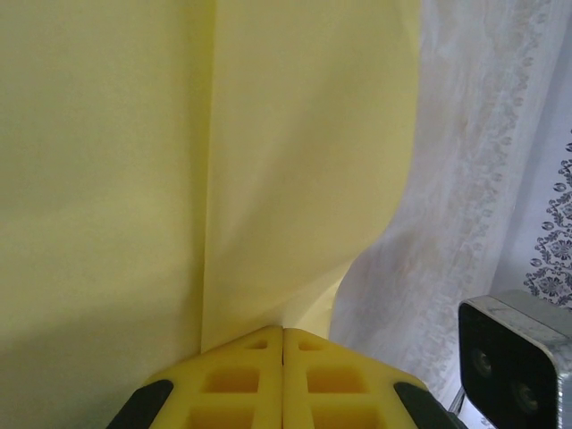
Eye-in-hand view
farther item, the spot at pixel (384,329) vs the spot at pixel (286,281) - The spot at pixel (384,329)
nearer to lens (the spot at pixel (461,173) / the spot at pixel (193,256)) - The spot at pixel (193,256)
the spot at pixel (384,329) / the spot at pixel (311,156) distance - 4.8 inches
distance camera to the spot at pixel (185,256) - 2.6 inches
depth at the spot at pixel (311,156) - 3.3 inches
